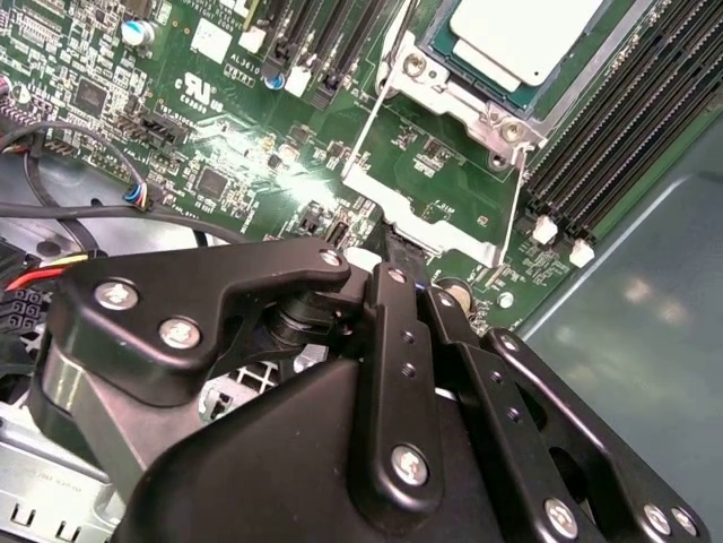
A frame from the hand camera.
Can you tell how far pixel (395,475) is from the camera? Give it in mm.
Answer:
62 millimetres
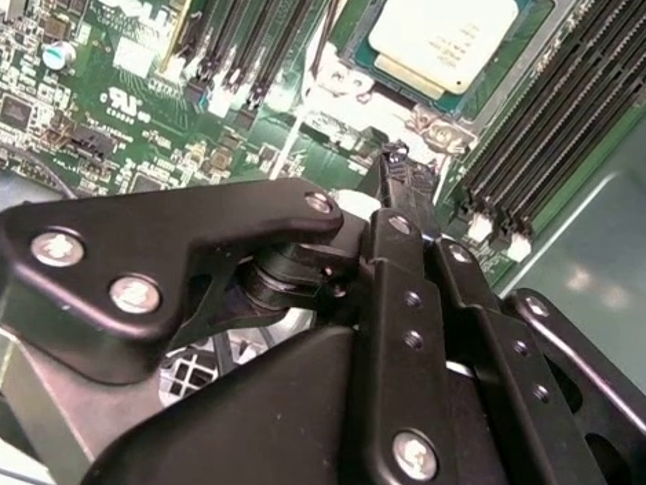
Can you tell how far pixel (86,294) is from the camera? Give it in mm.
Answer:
70 millimetres
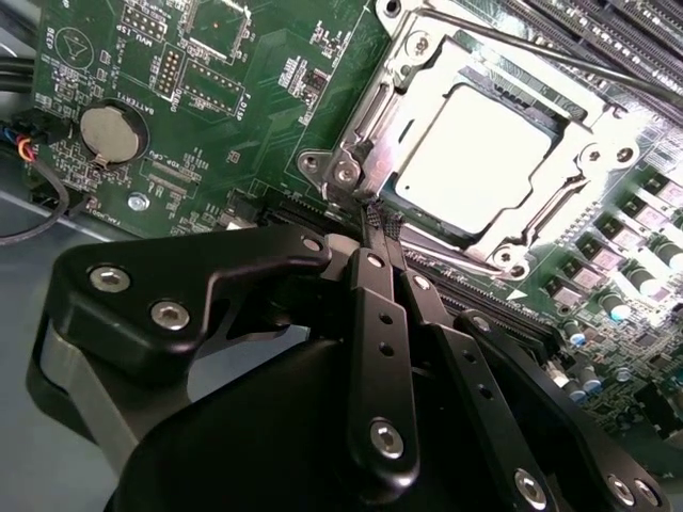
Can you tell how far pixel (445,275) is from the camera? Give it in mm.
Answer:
175 millimetres
